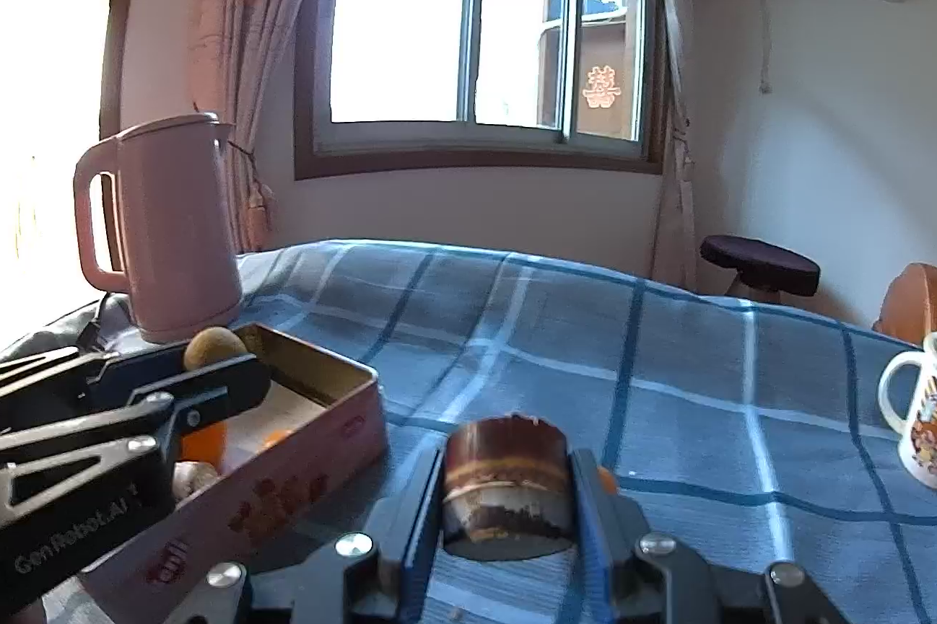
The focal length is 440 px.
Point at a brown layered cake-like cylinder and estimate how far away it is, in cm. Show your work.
Pixel: (506, 469)
Opposite edges: (444, 487), (571, 487)
Apparent size = 571 - 444 = 127 px
Actual size ≈ 3.1 cm
Depth = focal length * actual size / apparent size = 440 * 3.1 / 127 = 10.7 cm
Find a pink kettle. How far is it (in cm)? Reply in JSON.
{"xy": [181, 274], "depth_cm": 35.5}
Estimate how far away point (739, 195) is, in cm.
215.0
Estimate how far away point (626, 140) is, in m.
2.00
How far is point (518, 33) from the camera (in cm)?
142.3
